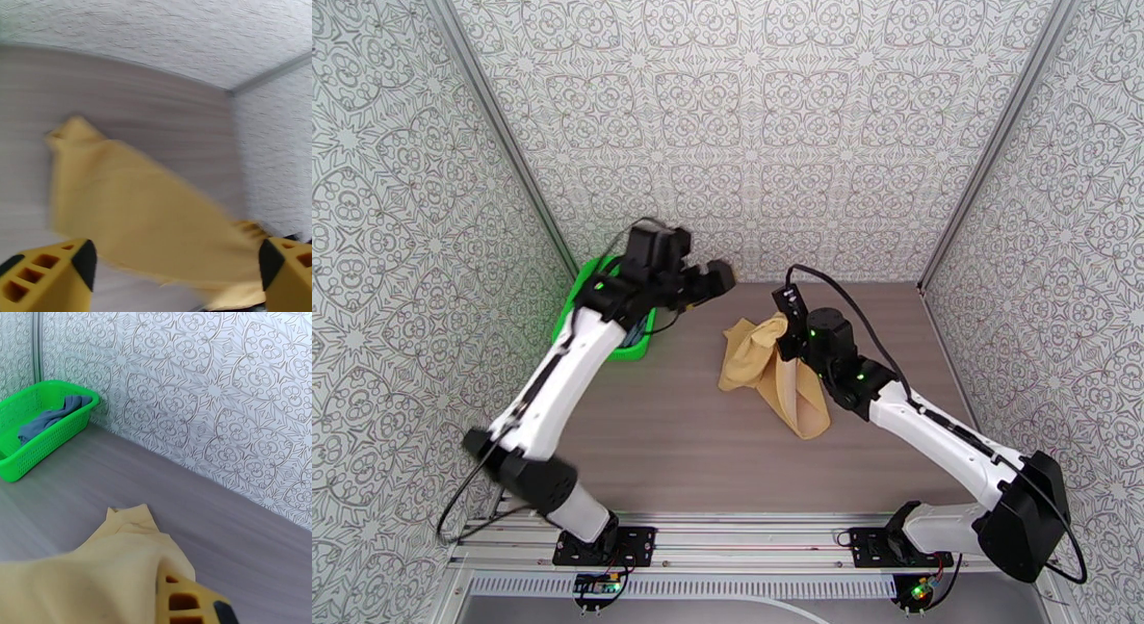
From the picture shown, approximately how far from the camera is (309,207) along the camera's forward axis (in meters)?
0.575

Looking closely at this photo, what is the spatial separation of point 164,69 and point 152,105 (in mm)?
133

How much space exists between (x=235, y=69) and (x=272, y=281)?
70.3 centimetres

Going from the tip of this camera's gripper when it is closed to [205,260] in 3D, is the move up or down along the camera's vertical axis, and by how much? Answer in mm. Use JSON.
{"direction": "down", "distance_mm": 61}

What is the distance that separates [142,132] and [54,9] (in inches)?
14.50

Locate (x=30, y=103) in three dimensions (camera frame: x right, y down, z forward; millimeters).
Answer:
(-266, -108, 385)

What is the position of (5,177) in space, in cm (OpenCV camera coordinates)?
(-28.8, 4.2, 32.6)

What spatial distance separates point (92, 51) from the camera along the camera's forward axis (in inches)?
18.87

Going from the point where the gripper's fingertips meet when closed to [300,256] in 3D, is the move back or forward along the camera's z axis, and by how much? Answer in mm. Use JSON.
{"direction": "back", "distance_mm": 28}

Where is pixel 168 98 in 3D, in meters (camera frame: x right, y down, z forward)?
(0.036, -0.170, 0.622)

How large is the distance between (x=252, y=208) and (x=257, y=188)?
0.082 metres

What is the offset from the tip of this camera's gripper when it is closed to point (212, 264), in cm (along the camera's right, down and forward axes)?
(4.7, 6.4, 10.1)

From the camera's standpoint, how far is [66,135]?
393 millimetres

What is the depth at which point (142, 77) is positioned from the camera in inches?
22.94

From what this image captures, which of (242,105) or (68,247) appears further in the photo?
(242,105)

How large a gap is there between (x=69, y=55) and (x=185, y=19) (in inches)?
11.62

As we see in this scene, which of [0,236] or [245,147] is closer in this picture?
[0,236]

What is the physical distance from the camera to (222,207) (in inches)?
25.68

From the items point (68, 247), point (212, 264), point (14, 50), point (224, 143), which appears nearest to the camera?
point (68, 247)

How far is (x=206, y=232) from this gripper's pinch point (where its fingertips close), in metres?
0.148

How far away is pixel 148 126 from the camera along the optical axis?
1.820ft

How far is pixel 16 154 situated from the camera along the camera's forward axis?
34.9 cm

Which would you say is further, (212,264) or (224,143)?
(224,143)

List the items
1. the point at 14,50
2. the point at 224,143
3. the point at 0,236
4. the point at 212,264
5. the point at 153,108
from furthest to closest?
the point at 224,143
the point at 153,108
the point at 14,50
the point at 0,236
the point at 212,264

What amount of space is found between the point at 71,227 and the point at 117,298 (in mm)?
199

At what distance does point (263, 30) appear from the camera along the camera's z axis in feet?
1.473

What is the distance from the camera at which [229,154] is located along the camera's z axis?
0.741 metres
